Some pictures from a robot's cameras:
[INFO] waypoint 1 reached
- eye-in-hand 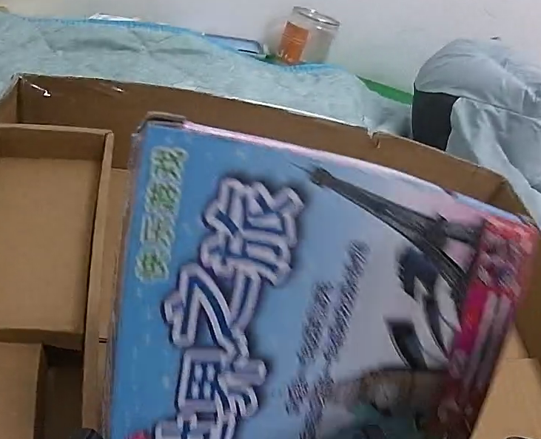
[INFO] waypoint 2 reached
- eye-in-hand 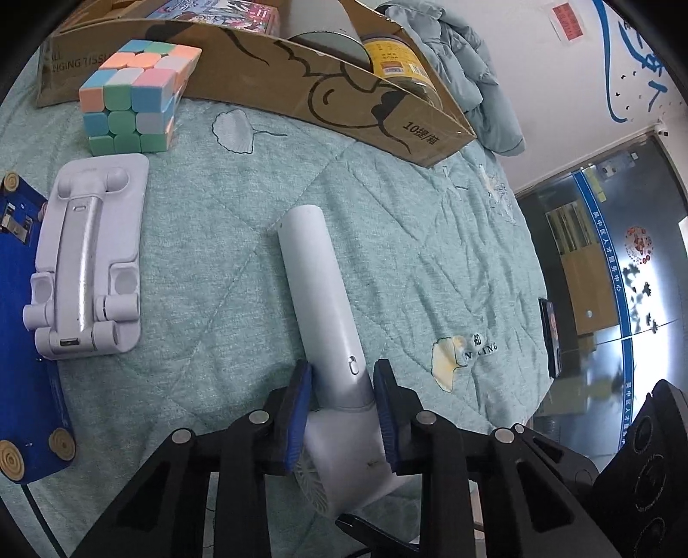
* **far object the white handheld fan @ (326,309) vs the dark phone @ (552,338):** dark phone
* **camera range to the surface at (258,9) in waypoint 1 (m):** 0.80
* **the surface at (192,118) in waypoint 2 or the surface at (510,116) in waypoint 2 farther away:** surface at (510,116) in waypoint 2
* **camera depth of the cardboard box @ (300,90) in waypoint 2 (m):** 0.17
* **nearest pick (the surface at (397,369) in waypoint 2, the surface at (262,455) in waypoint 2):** surface at (262,455) in waypoint 2
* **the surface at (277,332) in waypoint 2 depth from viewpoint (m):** 0.15
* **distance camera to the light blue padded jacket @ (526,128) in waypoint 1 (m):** 0.49
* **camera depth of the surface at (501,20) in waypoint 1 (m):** 0.90
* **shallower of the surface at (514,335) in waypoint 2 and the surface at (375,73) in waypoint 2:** surface at (375,73) in waypoint 2
